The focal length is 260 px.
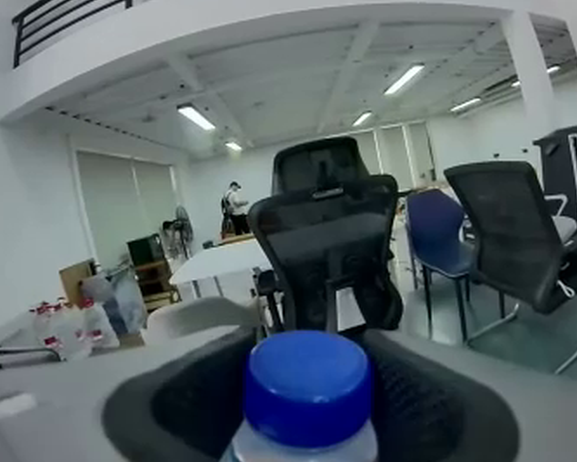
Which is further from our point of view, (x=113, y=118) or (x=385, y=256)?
(x=113, y=118)

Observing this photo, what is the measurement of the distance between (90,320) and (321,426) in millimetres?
2940

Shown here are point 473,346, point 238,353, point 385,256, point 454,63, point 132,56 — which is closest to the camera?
point 238,353

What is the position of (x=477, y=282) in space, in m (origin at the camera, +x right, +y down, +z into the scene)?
(0.899, 0.271, 1.077)

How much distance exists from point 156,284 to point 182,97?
2760 mm

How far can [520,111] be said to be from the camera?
3438 mm

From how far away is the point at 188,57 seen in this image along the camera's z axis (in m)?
2.291

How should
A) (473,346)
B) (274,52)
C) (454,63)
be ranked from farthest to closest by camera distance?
(454,63), (274,52), (473,346)

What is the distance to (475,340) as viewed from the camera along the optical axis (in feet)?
3.974

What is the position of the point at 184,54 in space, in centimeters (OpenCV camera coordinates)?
(-106.6, -171.7, 217.3)

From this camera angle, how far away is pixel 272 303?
47.33 inches

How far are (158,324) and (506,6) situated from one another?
11.869 ft

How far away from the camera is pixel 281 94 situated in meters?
3.897

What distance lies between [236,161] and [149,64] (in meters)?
2.974

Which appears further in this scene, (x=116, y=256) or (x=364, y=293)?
(x=116, y=256)

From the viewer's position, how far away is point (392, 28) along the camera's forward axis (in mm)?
2350

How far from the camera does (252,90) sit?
3548mm

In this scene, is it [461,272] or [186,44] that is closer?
[461,272]

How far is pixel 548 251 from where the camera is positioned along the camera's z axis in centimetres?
69.7

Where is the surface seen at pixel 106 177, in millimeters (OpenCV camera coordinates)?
(-2922, -793, 3711)

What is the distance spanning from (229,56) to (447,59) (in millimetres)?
3343

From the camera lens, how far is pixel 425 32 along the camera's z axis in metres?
2.435

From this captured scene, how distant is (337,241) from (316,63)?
306.3 cm
